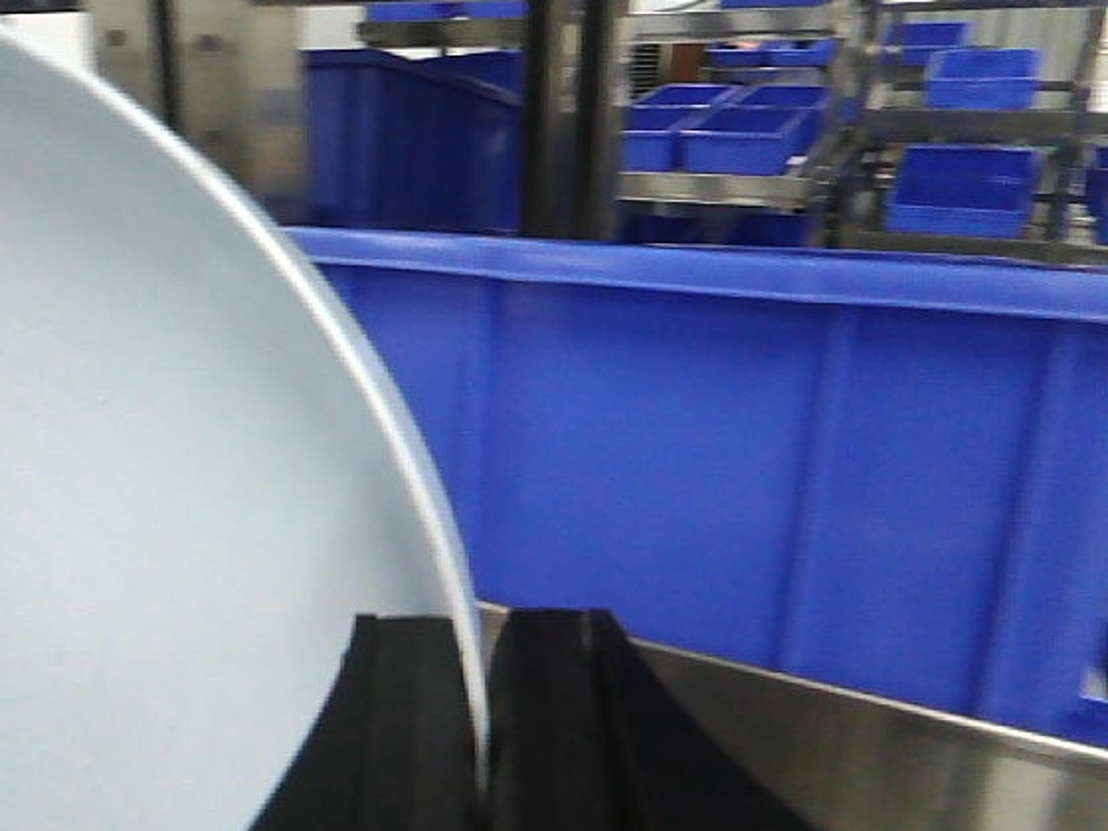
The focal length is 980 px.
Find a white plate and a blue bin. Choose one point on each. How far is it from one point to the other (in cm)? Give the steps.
White plate: at (139, 475), depth ≈ 15.5 cm
Blue bin: at (820, 465), depth ≈ 34.7 cm
Difference in the image plane ≈ 17.4 cm
Depth difference = 34.7 - 15.5 = 19.2 cm
Straight-line distance = √(difference in the image plane² + depth difference²) = √(17.4² + 19.2²) = 25.9 cm
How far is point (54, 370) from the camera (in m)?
0.157
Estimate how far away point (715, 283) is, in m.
0.343
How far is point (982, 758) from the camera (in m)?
0.336
